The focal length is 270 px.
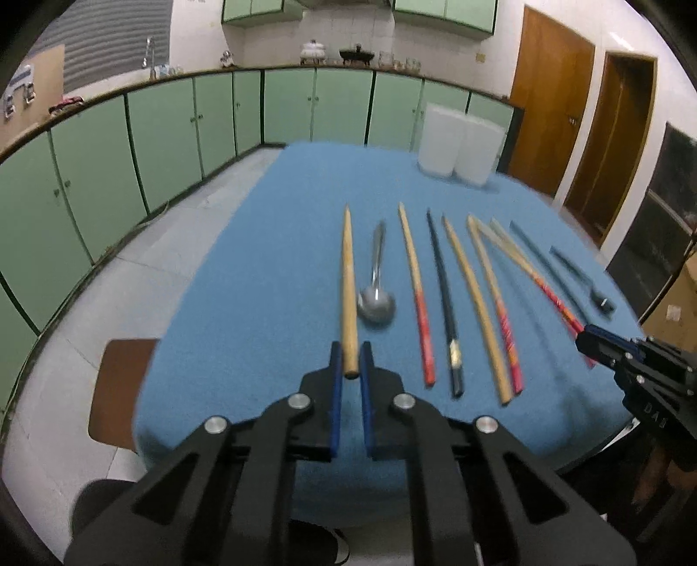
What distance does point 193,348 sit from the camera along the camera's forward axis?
16.3cm

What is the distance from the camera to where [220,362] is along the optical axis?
0.520 ft

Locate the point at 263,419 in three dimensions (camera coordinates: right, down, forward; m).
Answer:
(-0.024, 0.036, 0.063)

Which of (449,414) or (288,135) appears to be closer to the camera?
(449,414)

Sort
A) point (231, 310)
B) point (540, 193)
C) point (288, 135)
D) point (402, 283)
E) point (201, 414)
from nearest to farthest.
point (201, 414) → point (231, 310) → point (402, 283) → point (288, 135) → point (540, 193)

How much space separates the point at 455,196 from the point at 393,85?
183.3 cm

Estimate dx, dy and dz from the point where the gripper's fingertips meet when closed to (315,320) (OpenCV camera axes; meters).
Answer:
(-0.025, -0.010, 0.062)

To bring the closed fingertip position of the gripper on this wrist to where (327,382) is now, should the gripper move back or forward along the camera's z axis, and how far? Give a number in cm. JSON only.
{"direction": "back", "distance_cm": 4.4}

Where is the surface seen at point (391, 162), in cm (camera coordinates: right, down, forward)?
(7.8, -23.6, 46.9)

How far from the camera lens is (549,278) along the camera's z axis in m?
0.265

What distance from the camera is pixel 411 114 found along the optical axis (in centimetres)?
172.9

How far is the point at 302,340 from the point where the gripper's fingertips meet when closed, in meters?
0.059

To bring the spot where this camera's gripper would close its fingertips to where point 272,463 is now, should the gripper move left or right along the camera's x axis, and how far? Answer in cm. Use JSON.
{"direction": "left", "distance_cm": 1.7}

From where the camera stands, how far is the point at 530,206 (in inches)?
17.01

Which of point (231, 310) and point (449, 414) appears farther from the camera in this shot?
point (231, 310)

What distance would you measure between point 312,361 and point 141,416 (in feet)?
0.419

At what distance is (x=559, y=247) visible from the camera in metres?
0.329

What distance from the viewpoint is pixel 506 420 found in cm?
14.3

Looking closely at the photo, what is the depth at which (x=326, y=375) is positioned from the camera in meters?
0.092

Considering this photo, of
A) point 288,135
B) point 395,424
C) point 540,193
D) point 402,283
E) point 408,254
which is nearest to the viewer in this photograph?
point 395,424

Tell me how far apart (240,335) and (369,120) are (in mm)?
2152

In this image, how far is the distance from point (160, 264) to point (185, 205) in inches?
21.32

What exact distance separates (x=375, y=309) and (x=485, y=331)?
0.092 m

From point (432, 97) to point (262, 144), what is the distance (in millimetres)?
1532

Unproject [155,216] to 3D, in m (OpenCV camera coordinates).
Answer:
(-1.090, -0.391, 1.164)

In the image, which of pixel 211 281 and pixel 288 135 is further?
pixel 288 135

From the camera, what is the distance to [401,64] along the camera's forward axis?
158.3 centimetres
